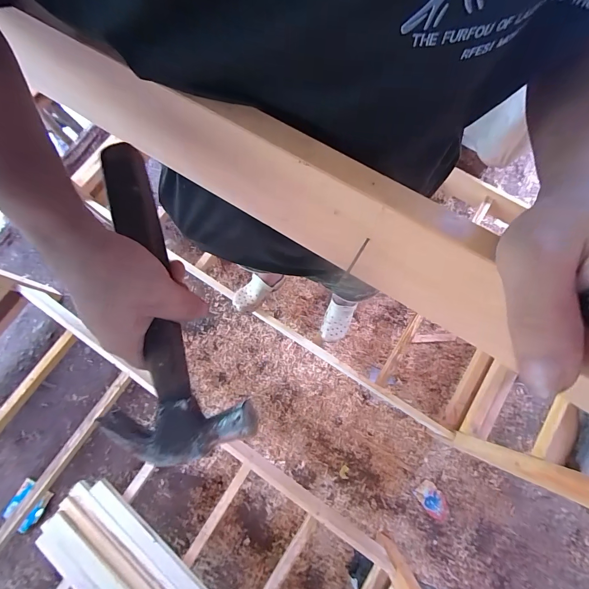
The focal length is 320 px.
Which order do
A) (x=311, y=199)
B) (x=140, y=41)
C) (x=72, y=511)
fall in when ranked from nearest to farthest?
1. (x=140, y=41)
2. (x=311, y=199)
3. (x=72, y=511)

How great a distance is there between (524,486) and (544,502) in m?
0.09

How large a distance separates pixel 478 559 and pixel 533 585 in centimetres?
21.9

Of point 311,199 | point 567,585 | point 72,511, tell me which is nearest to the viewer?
point 311,199

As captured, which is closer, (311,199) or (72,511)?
(311,199)

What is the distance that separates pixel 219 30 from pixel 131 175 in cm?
15.8

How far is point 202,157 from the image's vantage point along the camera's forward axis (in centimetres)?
32.7

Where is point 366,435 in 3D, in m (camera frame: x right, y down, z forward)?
(0.323, 0.629, 1.418)

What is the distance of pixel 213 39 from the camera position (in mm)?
193

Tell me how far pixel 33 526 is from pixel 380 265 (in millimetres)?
1800

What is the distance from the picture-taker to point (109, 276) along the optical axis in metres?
0.23

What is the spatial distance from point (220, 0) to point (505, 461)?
1.16m

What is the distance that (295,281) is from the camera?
1.59 meters

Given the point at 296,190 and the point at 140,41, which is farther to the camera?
the point at 296,190

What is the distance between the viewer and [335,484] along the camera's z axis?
1365 millimetres

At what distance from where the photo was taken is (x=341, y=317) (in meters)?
1.29

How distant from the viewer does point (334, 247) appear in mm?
314

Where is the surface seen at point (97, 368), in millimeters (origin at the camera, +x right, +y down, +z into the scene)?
(-912, 341, 1472)

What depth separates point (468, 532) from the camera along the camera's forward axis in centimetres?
132.5

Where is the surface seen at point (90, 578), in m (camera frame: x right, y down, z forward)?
(-0.687, 0.954, 1.069)

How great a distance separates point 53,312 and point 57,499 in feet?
2.55

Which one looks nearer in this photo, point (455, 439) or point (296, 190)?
point (296, 190)

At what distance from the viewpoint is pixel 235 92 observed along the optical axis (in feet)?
0.73
